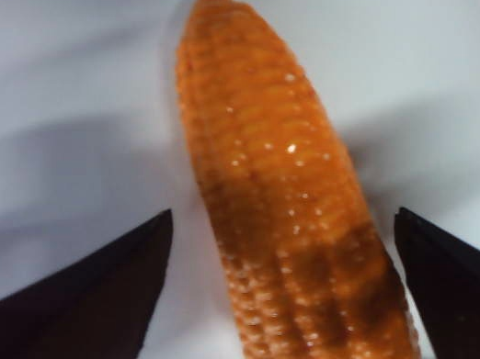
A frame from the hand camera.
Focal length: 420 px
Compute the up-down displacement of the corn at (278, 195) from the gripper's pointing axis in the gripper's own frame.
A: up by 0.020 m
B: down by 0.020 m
A

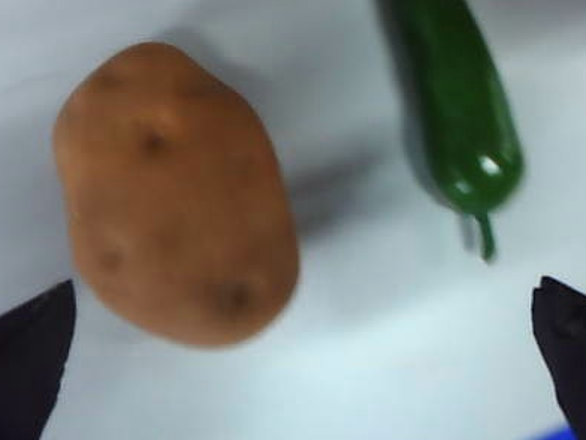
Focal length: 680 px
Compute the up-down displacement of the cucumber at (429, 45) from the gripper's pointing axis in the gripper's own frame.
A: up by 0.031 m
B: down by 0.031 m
A

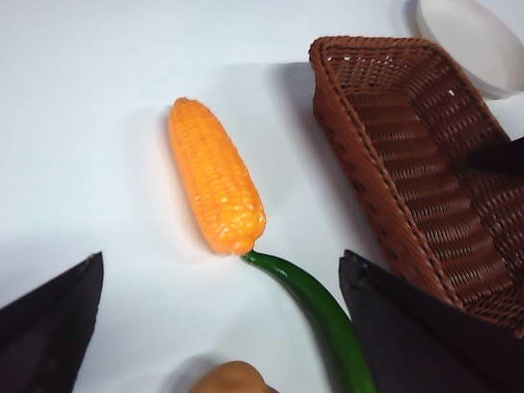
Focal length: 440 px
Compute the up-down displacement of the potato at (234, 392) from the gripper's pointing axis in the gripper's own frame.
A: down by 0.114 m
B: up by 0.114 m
A

